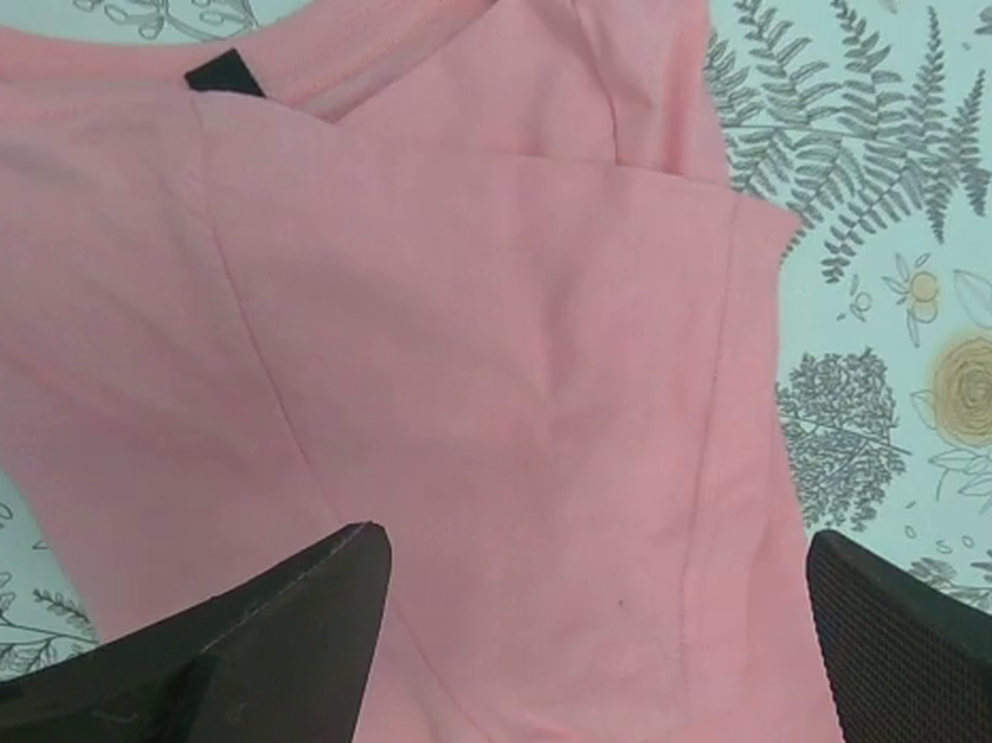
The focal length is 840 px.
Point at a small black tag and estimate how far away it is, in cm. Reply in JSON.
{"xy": [220, 75], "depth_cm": 22.6}
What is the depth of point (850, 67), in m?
0.274
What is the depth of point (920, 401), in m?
0.292
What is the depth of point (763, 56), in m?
0.266
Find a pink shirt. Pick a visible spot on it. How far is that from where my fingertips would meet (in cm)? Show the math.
Where the fingertips would meet: pixel (590, 547), depth: about 14.9 cm
Pink shirt: pixel (441, 290), depth: about 24.8 cm
Forward = object depth - fingertip depth = 24.8 - 14.9 = 9.9 cm
Right of the fingertips: about -4.5 cm
Down from the fingertips: about -6.4 cm
Total distance = sqrt(forward^2 + right^2 + down^2) = sqrt(9.9^2 + (-4.5)^2 + (-6.4)^2) = 12.6 cm
